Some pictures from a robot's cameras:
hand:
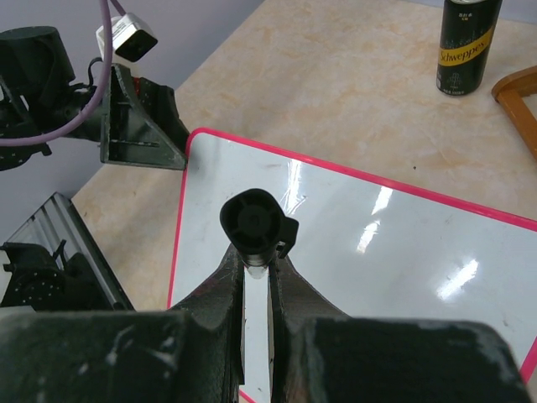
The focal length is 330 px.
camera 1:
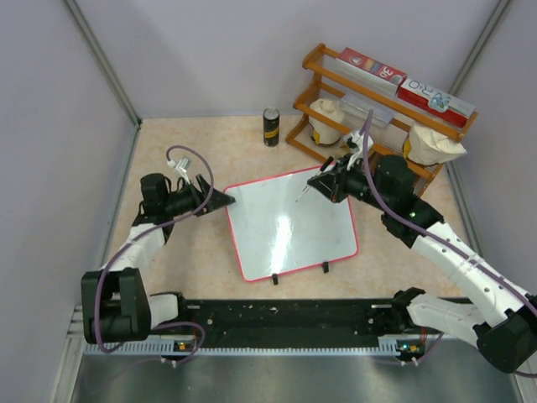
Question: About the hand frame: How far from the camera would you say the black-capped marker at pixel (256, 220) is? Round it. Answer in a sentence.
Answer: Looking through the camera, the black-capped marker at pixel (256, 220) is about 8cm away.

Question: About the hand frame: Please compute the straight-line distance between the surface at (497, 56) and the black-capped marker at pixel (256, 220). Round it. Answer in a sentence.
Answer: The black-capped marker at pixel (256, 220) lies at a distance from the surface at (497, 56) of about 55cm.

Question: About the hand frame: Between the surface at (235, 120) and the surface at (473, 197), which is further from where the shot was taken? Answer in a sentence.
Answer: Between the surface at (473, 197) and the surface at (235, 120), the more distant from the lens is the surface at (235, 120).

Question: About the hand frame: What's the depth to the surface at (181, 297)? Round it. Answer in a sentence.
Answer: The range from the camera to the surface at (181, 297) is 41cm.

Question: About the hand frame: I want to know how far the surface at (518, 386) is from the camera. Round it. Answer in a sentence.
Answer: From where the picture was taken, the surface at (518, 386) is about 3cm away.

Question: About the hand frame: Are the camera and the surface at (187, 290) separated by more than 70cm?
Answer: No

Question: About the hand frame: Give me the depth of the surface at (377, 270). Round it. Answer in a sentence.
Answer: Relative to the camera, the surface at (377, 270) sits at a depth of 26cm.

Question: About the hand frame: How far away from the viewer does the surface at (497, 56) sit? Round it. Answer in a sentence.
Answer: The range from the camera to the surface at (497, 56) is 47cm.

